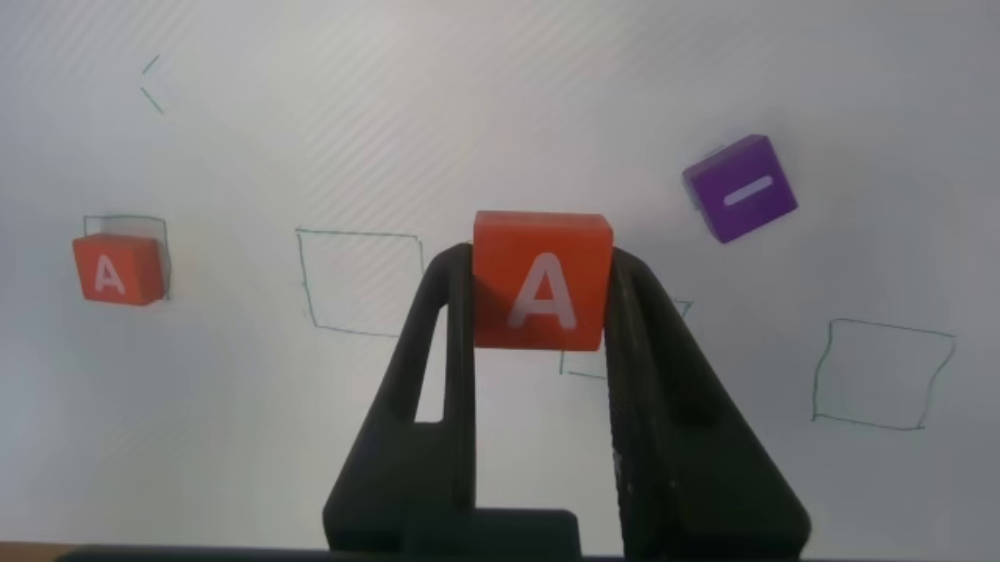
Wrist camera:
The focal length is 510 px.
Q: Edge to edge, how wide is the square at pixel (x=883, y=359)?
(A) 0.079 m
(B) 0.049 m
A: (B)
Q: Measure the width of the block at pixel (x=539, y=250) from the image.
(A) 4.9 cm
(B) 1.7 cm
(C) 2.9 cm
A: (C)
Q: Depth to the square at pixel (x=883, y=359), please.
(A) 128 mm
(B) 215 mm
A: (B)
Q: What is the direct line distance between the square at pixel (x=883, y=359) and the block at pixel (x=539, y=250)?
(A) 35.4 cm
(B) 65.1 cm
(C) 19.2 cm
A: (C)
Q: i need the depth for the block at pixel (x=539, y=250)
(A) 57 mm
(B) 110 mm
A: (B)
